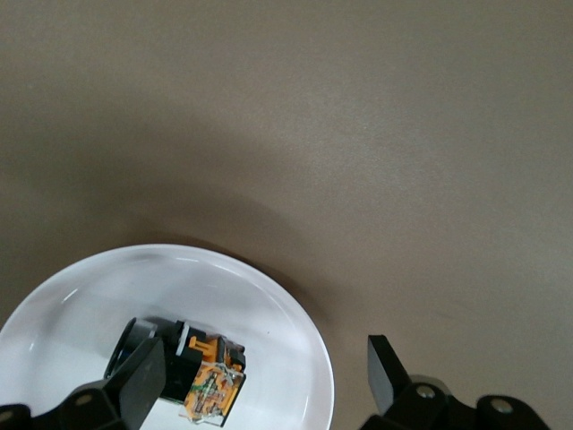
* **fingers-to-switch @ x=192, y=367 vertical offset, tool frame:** Down: 1.8 centimetres.
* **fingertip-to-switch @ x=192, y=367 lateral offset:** Left: 3.7 centimetres.
